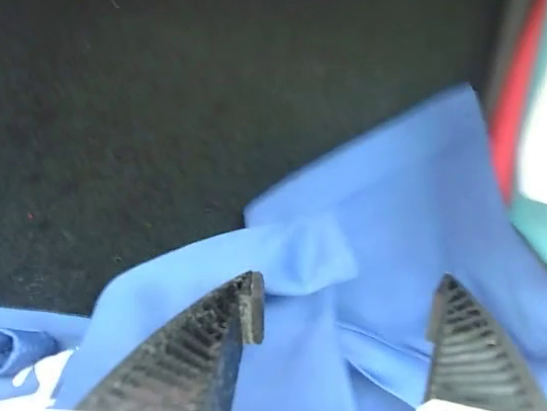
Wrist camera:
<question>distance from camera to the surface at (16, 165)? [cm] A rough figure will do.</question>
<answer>21 cm</answer>
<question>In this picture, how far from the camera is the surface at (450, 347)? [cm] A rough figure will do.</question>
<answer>10 cm</answer>
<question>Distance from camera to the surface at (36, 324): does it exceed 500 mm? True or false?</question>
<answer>false</answer>
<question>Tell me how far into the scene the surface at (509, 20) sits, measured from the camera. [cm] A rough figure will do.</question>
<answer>19 cm</answer>
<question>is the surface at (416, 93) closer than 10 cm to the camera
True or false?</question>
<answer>false</answer>
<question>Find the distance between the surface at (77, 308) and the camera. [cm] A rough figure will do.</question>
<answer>21 cm</answer>
